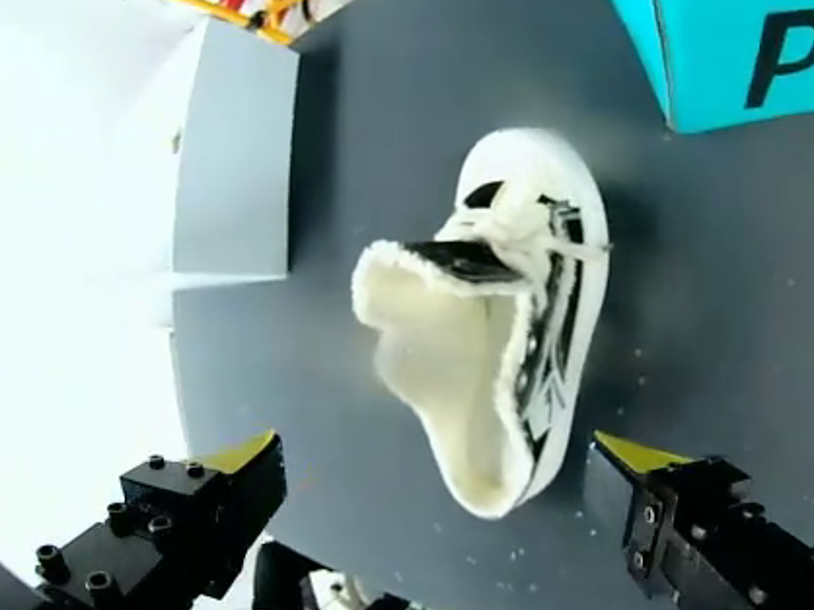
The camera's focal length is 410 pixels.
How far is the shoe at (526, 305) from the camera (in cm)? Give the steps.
Actual span ≈ 15.4 cm
Edges: (390, 390), (606, 257)
Span in pixels = √((606 - 390)² + (390 - 257)²) = 254 px
Depth = focal length · actual span / span in pixels = 410 · 15.4 / 254 = 24.9 cm
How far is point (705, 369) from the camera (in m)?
0.219
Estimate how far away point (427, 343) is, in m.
0.239
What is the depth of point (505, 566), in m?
0.296
